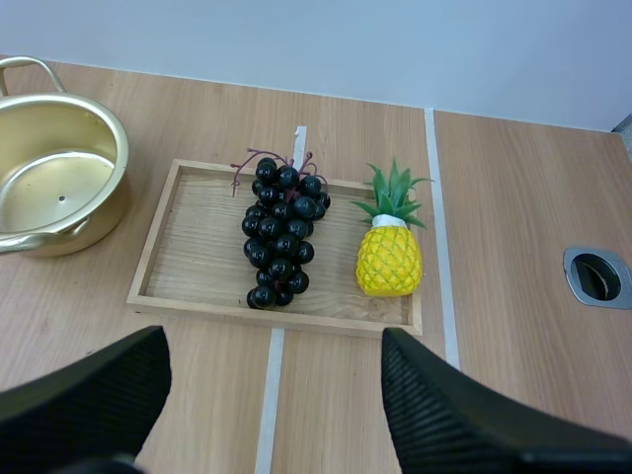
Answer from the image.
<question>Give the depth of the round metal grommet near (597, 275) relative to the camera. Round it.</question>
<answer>41 cm</answer>
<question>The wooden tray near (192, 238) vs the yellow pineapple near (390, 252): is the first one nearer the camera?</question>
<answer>nope</answer>
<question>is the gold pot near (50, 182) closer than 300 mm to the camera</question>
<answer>nope</answer>
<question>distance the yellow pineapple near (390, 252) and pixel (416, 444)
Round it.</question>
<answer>25 cm</answer>
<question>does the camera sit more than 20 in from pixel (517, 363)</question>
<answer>nope</answer>
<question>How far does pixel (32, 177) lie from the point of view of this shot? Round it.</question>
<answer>39 cm</answer>
